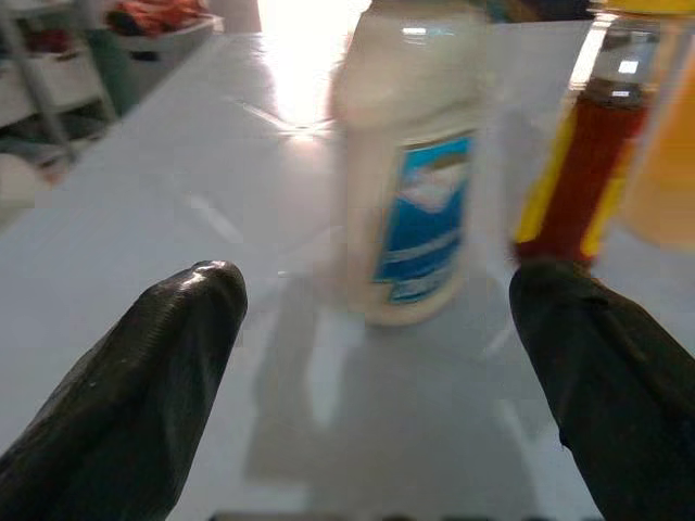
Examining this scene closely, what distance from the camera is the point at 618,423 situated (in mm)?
67

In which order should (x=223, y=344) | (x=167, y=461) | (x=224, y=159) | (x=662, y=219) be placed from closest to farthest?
(x=167, y=461) < (x=223, y=344) < (x=662, y=219) < (x=224, y=159)

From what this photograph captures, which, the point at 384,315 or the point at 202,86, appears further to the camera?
the point at 202,86

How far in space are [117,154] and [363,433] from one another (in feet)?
1.02

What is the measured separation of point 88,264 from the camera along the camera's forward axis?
237 mm

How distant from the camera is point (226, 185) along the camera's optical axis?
29.8cm

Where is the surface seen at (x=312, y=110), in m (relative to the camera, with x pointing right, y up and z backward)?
(-0.037, 0.136, -0.404)

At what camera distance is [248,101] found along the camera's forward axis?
1.414 feet

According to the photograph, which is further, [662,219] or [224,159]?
[224,159]

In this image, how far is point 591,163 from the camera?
0.553ft

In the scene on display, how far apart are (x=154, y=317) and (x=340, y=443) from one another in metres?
0.10

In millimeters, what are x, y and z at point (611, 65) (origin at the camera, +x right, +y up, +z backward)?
(92, 69, -157)

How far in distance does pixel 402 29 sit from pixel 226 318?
0.285 feet

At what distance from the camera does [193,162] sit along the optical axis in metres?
0.33

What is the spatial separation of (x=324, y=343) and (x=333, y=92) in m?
0.10

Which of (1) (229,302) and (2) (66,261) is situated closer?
(1) (229,302)

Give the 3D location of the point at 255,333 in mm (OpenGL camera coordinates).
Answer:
(-42, -32, -191)

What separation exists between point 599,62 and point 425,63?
82 millimetres

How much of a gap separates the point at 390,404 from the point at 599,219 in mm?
114

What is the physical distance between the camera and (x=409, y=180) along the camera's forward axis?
13.6cm

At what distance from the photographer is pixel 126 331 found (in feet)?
0.22

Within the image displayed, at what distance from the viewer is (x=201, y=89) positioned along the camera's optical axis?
468 mm

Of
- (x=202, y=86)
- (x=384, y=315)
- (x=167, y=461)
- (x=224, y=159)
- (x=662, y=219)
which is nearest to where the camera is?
(x=167, y=461)
